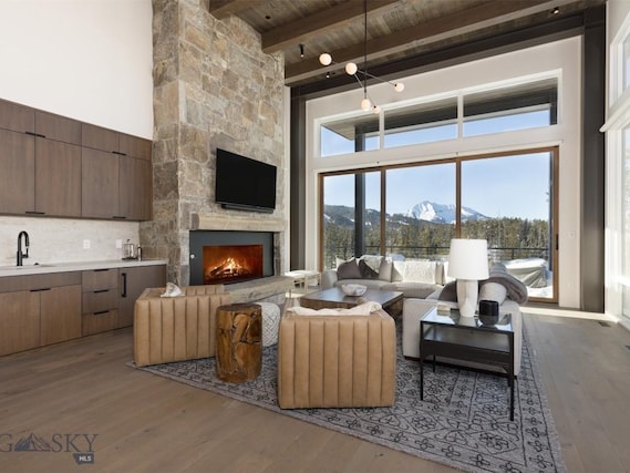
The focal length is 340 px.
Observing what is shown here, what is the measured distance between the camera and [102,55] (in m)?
4.17

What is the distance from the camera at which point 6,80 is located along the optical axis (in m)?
3.31

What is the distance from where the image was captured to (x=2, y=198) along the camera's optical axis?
3230mm

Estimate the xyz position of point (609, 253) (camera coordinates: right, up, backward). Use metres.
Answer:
(4.20, -0.24, -4.77)

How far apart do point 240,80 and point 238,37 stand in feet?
2.25

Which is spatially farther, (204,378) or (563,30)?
(563,30)

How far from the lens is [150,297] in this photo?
2977 millimetres

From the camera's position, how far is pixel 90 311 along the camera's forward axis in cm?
367

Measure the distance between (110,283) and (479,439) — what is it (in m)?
3.86

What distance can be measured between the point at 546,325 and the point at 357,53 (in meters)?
5.26

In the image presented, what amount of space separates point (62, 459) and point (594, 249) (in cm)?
645

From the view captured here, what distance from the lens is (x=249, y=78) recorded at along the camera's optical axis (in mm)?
5709

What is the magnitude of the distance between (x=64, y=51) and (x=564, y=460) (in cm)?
560

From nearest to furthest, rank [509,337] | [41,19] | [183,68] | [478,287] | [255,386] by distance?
[509,337], [255,386], [478,287], [41,19], [183,68]

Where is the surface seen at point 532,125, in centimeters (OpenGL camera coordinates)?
(360, 184, -555)

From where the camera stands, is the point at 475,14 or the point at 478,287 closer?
the point at 478,287

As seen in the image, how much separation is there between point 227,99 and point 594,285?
6264 mm

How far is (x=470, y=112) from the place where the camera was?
239 inches

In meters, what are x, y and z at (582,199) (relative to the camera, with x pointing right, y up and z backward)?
(4.10, 0.56, -5.11)

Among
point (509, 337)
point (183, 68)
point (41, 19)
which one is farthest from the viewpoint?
point (183, 68)

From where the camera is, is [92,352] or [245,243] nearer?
[92,352]

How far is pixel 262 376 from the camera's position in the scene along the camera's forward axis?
107 inches

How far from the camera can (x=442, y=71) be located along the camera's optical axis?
6210 millimetres
